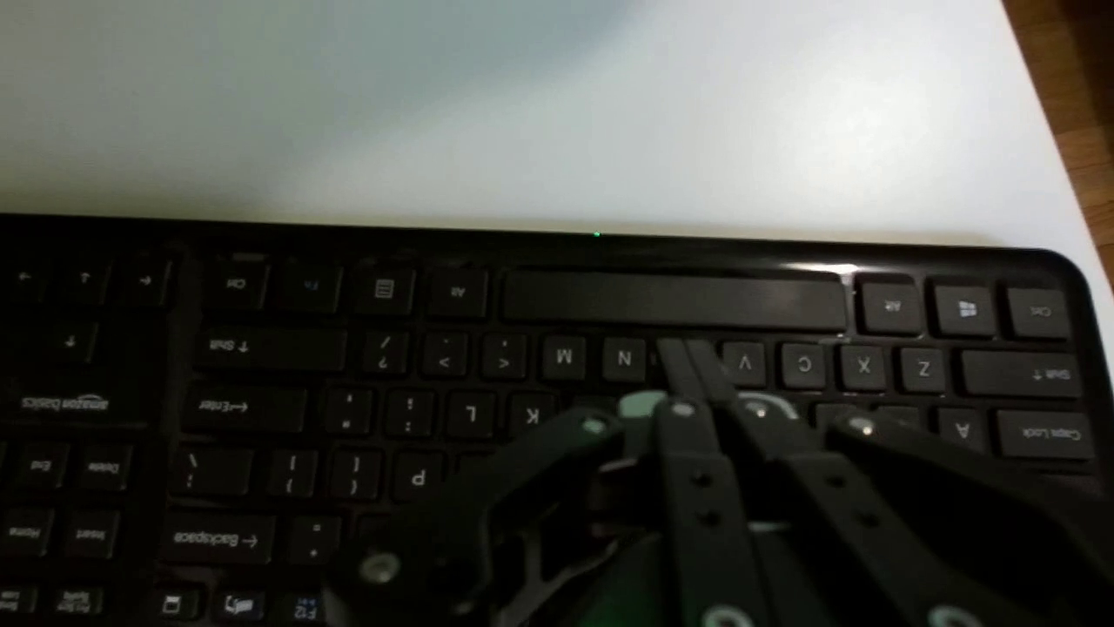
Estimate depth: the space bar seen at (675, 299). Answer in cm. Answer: 21 cm
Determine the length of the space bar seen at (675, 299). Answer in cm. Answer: 11 cm
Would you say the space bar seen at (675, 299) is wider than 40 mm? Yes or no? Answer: No
